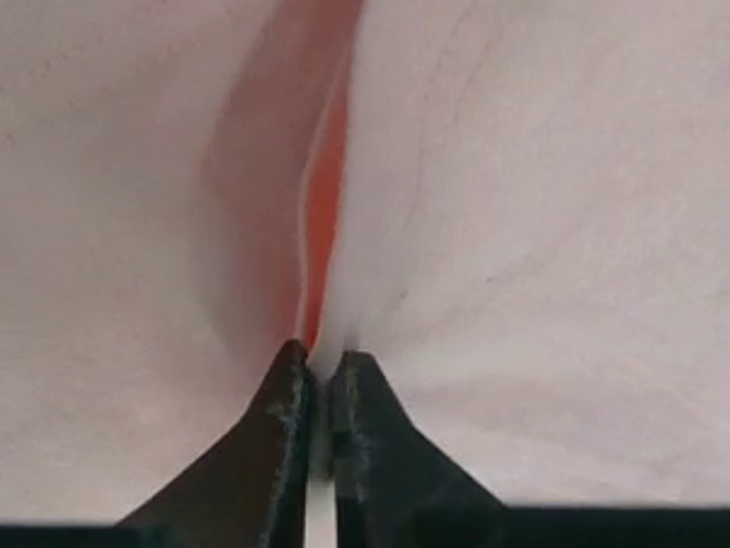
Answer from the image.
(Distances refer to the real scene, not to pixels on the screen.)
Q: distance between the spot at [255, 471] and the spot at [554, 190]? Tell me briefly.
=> My estimate is 93 mm.
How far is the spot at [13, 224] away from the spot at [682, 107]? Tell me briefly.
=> About 116 mm, straight-line.
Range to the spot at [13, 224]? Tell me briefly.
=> 149 mm.
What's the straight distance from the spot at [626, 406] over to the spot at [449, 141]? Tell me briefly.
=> approx 69 mm
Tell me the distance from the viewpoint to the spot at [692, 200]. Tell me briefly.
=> That's 177 mm.
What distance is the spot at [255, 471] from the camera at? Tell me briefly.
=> I'd estimate 94 mm.
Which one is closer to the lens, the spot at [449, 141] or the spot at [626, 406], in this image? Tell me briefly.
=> The spot at [449, 141] is the nearer one.
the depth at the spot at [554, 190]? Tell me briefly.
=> 169 mm, roughly.
